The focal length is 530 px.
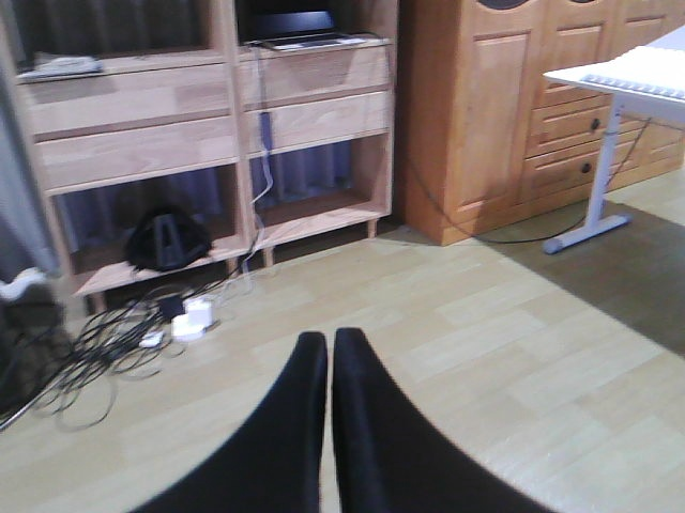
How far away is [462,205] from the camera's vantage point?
2.030m

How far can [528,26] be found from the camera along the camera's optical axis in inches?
71.75

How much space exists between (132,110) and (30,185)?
0.586 metres

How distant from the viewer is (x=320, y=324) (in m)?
1.650

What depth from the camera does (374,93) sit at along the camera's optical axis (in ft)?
6.023

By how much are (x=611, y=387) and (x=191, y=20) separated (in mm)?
1696

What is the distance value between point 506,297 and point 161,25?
145.6cm

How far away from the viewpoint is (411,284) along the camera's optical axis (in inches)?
72.00

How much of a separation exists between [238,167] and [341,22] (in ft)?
2.412

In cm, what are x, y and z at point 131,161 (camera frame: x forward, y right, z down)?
(155.5, -58.1, -21.5)

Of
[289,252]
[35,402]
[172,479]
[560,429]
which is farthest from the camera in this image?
[289,252]

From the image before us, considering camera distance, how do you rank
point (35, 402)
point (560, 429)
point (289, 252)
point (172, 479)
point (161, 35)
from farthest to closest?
1. point (289, 252)
2. point (161, 35)
3. point (35, 402)
4. point (560, 429)
5. point (172, 479)

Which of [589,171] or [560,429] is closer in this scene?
[560,429]

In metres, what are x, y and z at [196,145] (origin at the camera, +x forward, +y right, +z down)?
(1.621, -0.408, -0.274)

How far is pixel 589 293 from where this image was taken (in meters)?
1.749

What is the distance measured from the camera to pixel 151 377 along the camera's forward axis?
57.62 inches

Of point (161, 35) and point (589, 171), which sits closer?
point (161, 35)

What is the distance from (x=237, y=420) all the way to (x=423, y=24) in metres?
1.396

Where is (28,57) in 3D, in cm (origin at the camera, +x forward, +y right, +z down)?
(152.0, -85.8, -50.9)

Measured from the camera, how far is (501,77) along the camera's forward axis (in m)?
1.858

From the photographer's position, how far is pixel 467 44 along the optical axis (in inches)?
67.75

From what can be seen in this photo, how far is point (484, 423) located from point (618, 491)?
29.4cm

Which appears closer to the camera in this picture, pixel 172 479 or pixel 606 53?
pixel 172 479
